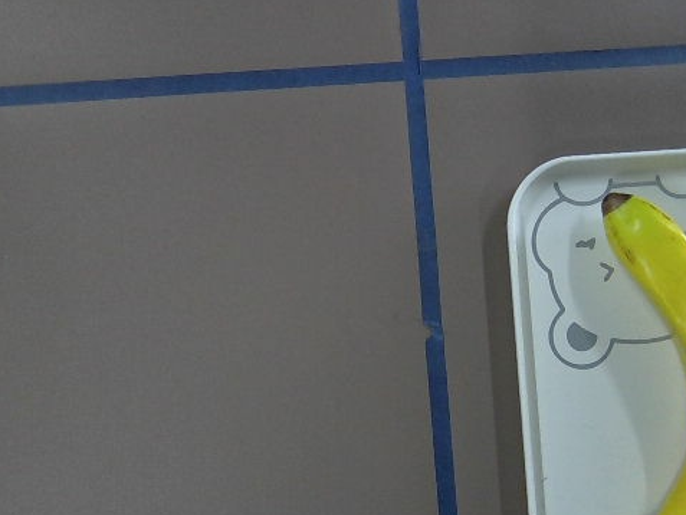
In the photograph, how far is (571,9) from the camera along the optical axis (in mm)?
351

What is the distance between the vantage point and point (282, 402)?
1.131 feet

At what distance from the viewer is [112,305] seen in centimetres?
34.5

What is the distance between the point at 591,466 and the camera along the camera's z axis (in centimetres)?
34.3

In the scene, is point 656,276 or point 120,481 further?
point 120,481

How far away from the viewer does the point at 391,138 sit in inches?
13.73

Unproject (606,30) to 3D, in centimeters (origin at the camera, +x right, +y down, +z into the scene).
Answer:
(13.9, -12.0, 35.1)

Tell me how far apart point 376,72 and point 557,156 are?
104 millimetres

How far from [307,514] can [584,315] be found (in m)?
0.179

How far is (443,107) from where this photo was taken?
1.146 feet

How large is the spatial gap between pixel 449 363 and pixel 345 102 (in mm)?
145

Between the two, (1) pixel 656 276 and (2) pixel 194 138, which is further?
(2) pixel 194 138

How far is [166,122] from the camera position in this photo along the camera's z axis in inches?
13.70

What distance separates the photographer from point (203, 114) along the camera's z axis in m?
0.348

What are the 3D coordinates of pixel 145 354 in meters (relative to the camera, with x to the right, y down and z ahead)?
(-0.100, 0.050, 0.345)

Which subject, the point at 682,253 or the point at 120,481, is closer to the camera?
the point at 682,253

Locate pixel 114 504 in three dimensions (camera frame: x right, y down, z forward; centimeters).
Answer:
(-11.6, 12.6, 34.2)

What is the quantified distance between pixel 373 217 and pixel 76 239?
0.493 ft

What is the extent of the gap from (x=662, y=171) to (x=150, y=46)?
0.273m

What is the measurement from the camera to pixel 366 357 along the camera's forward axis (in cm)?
34.6

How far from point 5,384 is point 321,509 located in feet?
0.565
